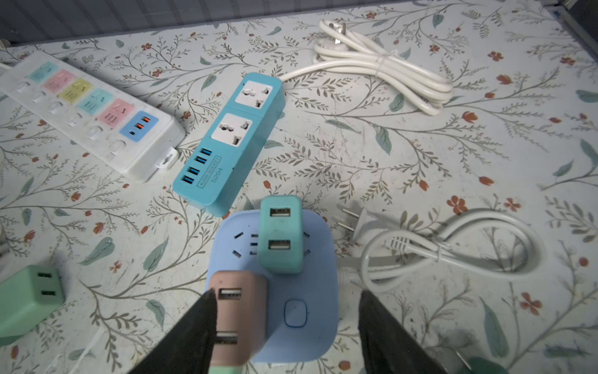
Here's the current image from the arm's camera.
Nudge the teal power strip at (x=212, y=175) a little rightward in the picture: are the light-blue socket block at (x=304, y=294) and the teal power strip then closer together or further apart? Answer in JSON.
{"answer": "closer together"}
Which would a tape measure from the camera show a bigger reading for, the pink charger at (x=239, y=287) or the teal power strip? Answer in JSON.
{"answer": "the teal power strip"}
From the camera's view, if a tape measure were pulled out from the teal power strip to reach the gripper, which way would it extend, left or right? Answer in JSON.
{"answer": "right"}
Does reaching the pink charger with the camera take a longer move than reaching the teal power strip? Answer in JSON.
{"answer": "no"}
